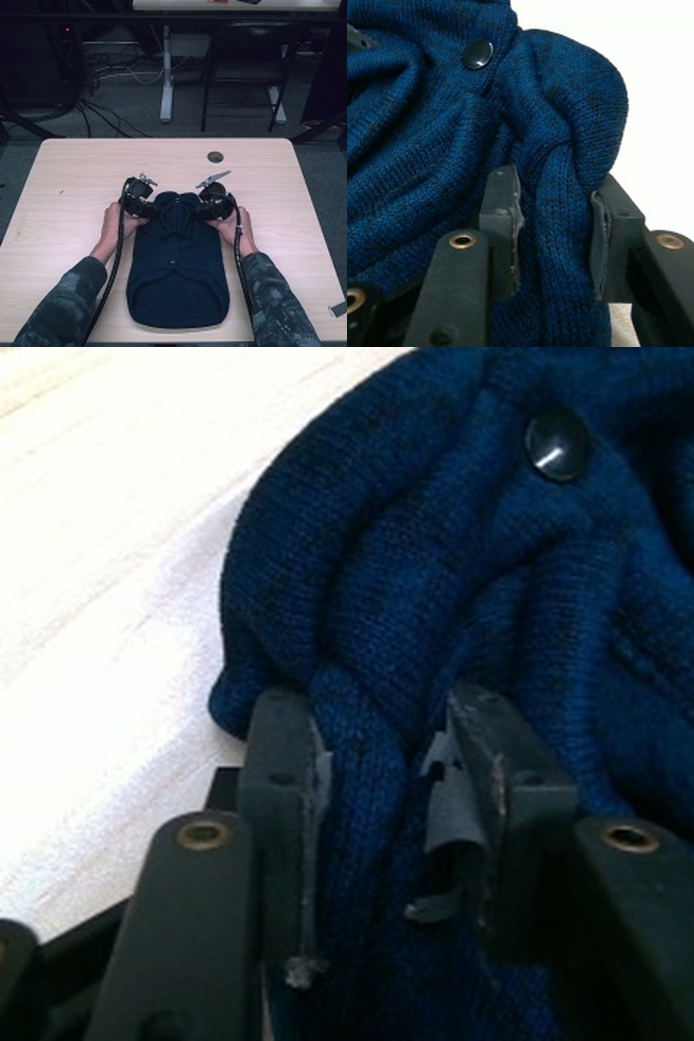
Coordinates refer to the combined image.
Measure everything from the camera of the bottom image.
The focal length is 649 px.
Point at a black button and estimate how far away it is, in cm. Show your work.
Pixel: (558, 446)
Edge pixels: (542, 412), (574, 476)
Apparent span = sqrt((574 - 542)^2 + (476 - 412)^2) = 72 px
Physical span: about 1.2 cm
Depth = focal length * physical span / apparent span = 649 * 1.2 / 72 = 10.8 cm
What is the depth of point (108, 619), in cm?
11.9
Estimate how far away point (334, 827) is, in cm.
8.2
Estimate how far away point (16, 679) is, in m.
0.114
